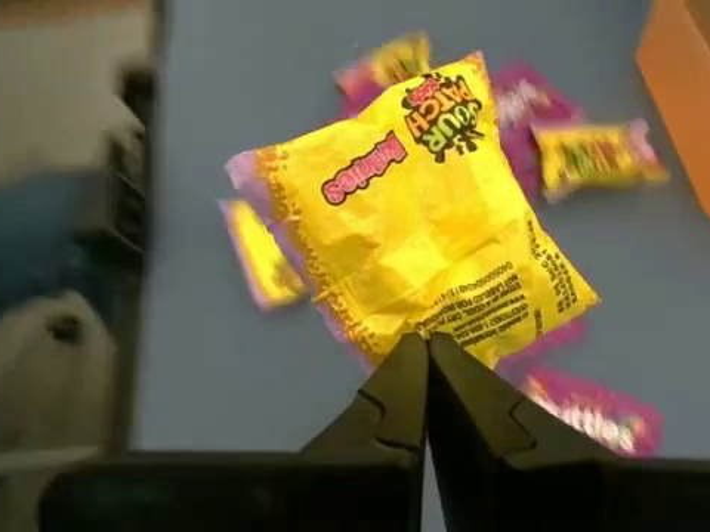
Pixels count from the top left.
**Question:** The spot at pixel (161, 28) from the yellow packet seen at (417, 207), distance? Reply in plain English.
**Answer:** Straight line: 0.415 metres.

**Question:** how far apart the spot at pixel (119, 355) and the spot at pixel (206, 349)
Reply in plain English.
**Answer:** Somewhere around 0.054 metres.

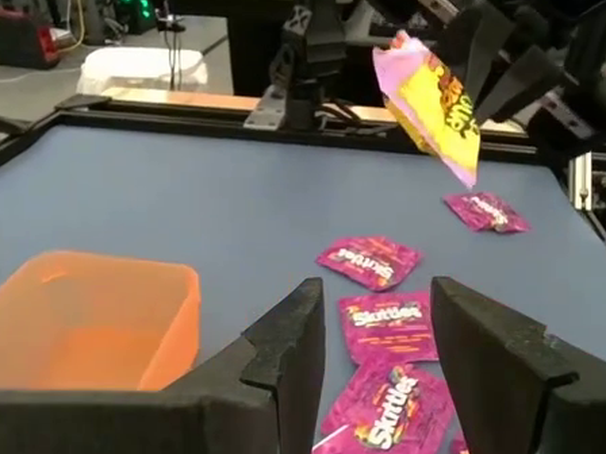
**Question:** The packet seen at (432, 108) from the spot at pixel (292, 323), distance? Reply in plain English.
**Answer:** Straight line: 0.157 metres.

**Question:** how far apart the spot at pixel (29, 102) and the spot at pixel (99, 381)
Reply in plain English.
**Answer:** Somewhere around 3.330 metres.

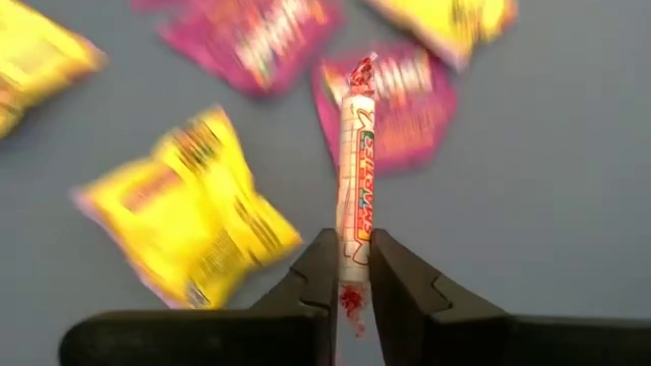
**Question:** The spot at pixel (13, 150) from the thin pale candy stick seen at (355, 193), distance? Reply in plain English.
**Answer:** Straight line: 0.166 metres.

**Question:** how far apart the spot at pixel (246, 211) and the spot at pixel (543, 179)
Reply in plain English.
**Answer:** Somewhere around 0.168 metres.

